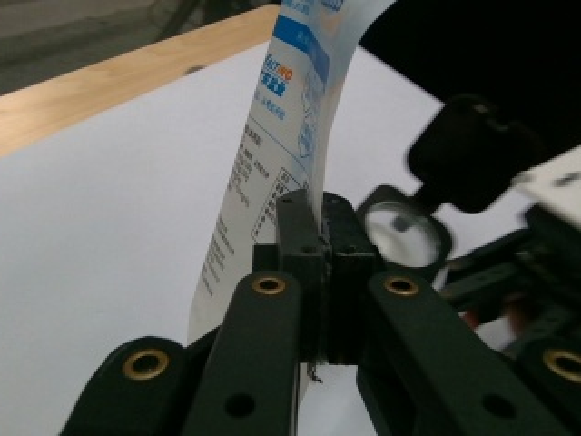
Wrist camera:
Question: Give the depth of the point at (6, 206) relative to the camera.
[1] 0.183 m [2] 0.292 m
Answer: 2

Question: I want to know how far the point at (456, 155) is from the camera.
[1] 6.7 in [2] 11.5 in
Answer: 2

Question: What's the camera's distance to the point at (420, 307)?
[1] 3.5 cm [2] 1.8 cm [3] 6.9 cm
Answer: 3

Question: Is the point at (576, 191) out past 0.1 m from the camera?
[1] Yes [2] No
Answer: 1

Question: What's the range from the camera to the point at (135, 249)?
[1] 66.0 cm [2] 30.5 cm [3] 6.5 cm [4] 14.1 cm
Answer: 2

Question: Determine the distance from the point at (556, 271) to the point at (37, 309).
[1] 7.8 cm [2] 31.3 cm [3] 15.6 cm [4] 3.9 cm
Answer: 2

